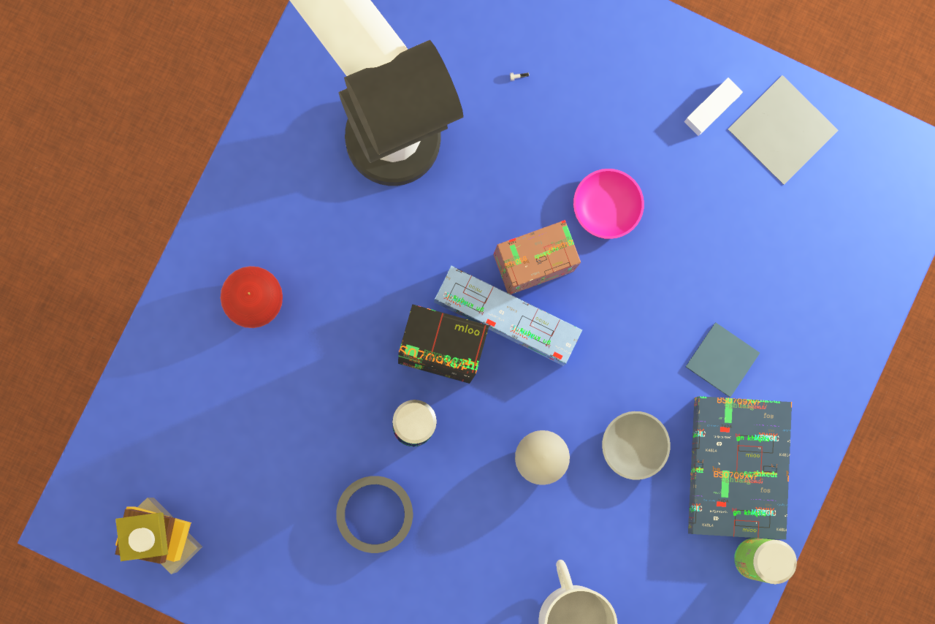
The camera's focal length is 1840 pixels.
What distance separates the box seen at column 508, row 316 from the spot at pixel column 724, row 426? My estimate is 0.31 meters.
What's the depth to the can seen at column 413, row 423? The depth is 2.23 meters.
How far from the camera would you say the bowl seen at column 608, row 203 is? Somewhere near 2.40 meters.
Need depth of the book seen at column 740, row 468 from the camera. Its depth is about 2.34 meters.
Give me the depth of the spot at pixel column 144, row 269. I'd estimate 3.29 meters.
